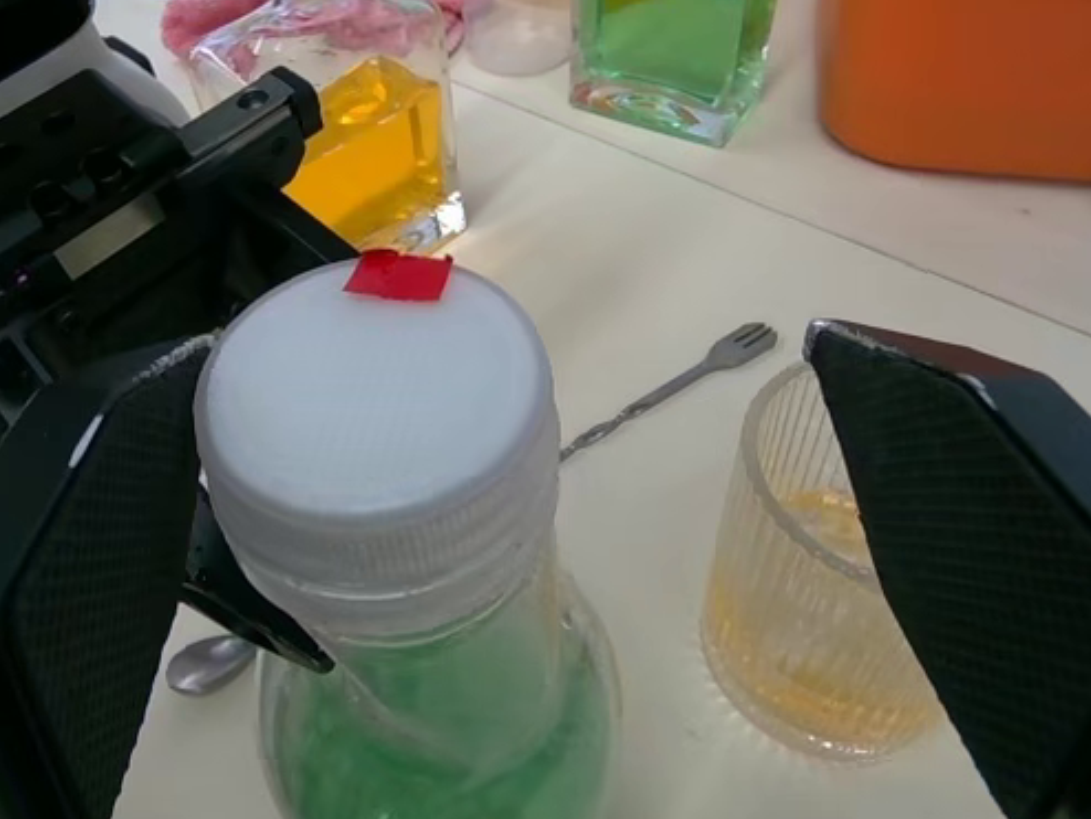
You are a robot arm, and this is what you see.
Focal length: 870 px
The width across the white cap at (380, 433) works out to 1.4 inches.
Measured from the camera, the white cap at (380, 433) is 3.2 inches away.
